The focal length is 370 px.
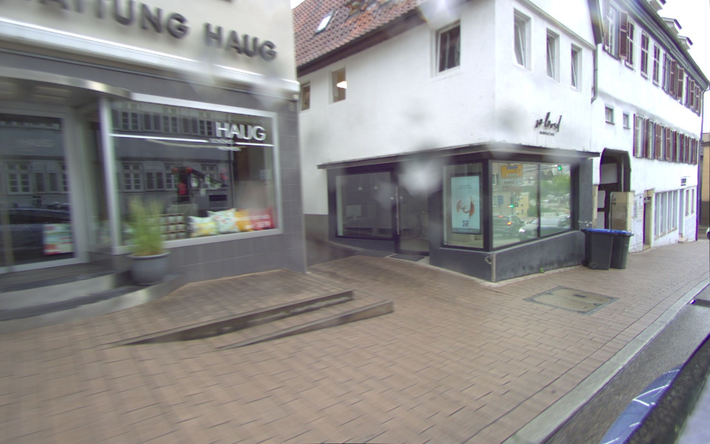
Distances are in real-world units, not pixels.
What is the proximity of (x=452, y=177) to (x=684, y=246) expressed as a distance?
13.8 m

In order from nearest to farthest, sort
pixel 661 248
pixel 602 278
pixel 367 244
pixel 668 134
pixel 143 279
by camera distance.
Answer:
pixel 143 279 → pixel 602 278 → pixel 367 244 → pixel 661 248 → pixel 668 134

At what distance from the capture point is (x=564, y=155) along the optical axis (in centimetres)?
942

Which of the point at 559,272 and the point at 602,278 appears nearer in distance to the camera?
the point at 602,278

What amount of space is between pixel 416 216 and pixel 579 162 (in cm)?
501

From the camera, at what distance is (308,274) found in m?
6.95

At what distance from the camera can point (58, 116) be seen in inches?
211

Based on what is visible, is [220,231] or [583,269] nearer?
[220,231]

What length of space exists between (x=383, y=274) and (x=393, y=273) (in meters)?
0.22

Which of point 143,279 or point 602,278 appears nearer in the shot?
point 143,279

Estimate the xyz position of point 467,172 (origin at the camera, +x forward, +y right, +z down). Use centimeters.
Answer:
(1308, 419, -154)

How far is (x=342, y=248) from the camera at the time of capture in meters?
10.3

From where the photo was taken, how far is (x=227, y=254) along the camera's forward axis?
6.20m

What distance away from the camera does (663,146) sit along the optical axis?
54.6 ft

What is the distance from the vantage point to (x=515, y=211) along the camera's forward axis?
8336mm

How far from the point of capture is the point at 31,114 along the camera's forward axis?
203 inches

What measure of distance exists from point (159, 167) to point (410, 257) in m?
6.87

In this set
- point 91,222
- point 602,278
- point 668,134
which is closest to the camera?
point 91,222

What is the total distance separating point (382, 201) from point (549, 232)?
5712 millimetres

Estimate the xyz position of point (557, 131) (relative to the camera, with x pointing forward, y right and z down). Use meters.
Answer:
(8.88, 5.00, -2.00)

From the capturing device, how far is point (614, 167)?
47.0 feet

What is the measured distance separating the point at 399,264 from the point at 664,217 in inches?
662

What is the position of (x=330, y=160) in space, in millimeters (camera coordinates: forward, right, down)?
(10854, -590, -1622)
